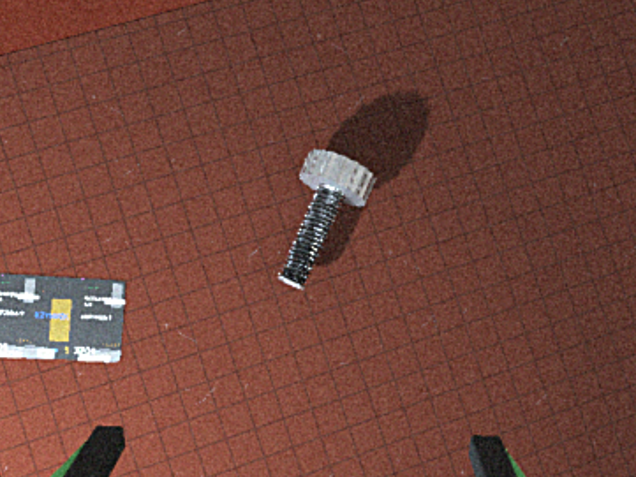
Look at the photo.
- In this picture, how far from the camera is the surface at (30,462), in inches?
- Roughly 14.6 in from the viewpoint.
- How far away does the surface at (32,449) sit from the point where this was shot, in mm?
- 373 mm from the camera.
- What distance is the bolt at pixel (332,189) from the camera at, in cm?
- Its depth is about 38.2 cm.
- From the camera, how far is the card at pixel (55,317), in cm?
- The camera is 38.2 cm from the card at pixel (55,317).
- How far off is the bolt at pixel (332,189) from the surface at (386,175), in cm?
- About 5.8 cm apart.
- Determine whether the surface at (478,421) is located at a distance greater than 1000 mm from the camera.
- no
